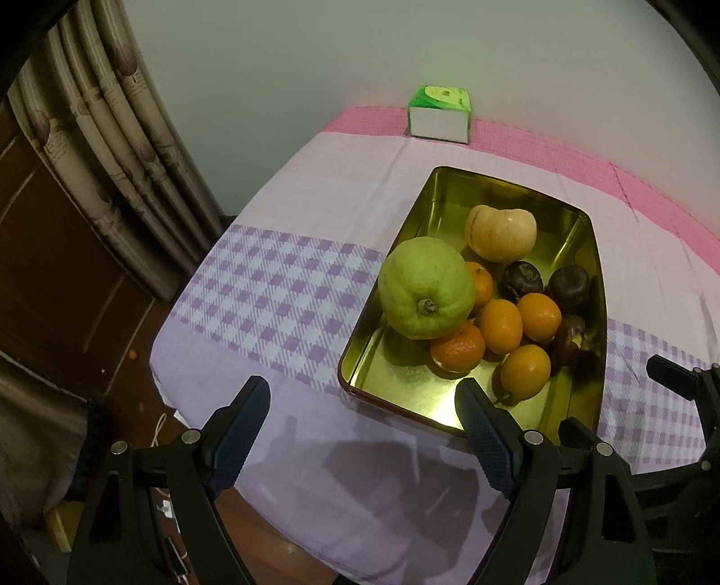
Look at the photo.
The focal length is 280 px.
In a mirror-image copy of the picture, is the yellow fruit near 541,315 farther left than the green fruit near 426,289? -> Yes.
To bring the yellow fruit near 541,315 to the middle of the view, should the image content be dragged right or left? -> Left.
